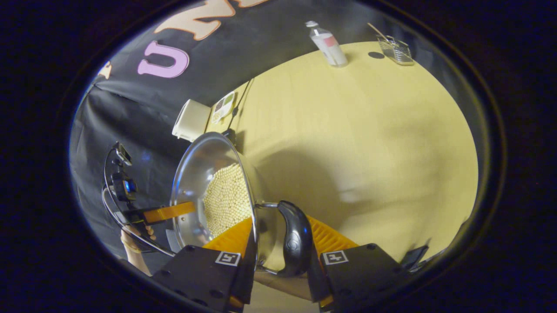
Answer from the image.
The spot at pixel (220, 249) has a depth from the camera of 72 mm.
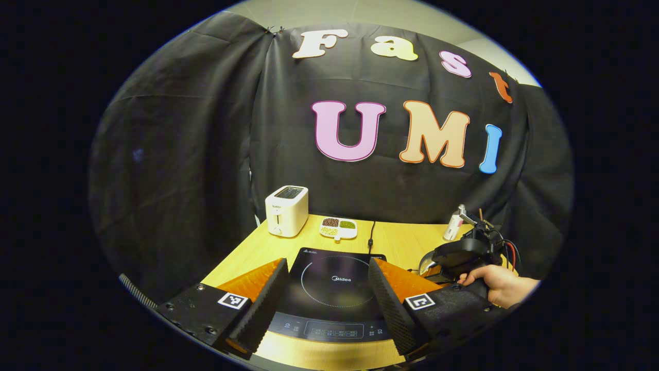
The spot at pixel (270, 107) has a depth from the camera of 681 mm.
